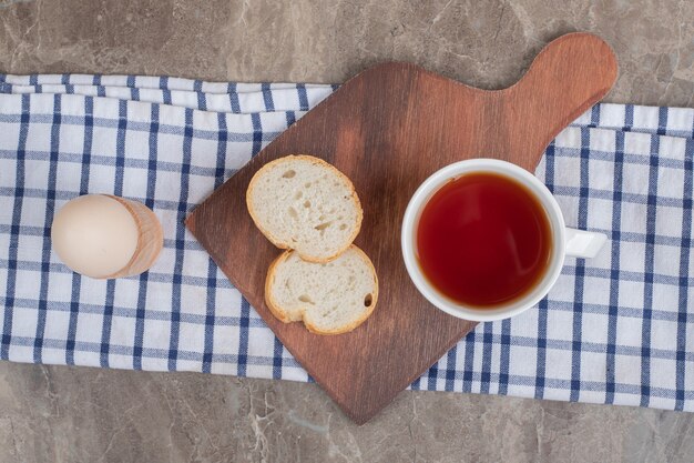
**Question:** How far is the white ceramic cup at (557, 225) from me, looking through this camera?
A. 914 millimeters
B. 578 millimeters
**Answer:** B

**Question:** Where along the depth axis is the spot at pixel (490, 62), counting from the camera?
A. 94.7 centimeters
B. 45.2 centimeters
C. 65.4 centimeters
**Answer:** C

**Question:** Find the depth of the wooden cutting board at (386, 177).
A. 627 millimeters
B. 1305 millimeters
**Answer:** A

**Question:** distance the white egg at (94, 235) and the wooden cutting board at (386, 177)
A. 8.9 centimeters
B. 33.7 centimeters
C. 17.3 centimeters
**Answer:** C

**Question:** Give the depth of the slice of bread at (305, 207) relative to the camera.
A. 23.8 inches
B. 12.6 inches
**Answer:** A

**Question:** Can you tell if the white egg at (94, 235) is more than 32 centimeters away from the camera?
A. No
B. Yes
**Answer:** B

